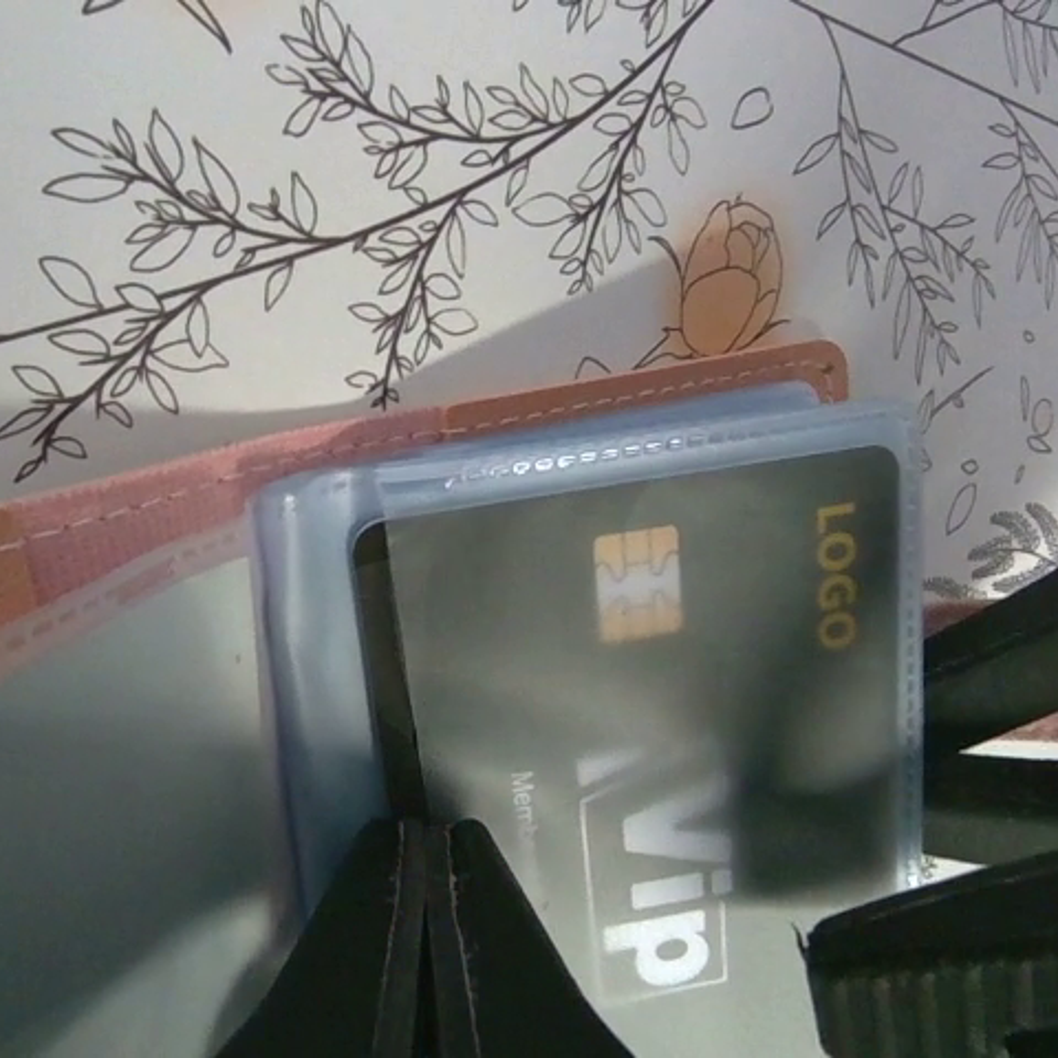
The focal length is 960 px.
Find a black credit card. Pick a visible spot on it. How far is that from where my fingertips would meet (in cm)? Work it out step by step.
Where the fingertips would meet: pixel (428, 871), depth ≈ 9.5 cm
Black credit card: pixel (629, 638), depth ≈ 9.3 cm
Forward = object depth - fingertip depth = 9.3 - 9.5 = -0.2 cm
Right of the fingertips ≈ 2.0 cm
Down from the fingertips ≈ -2.4 cm
Straight-line distance = sqrt(forward^2 + right^2 + down^2) = sqrt((-0.2)^2 + 2.0^2 + (-2.4)^2) = 3.1 cm
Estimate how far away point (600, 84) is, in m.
0.098
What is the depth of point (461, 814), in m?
0.094
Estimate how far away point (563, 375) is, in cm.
10.2
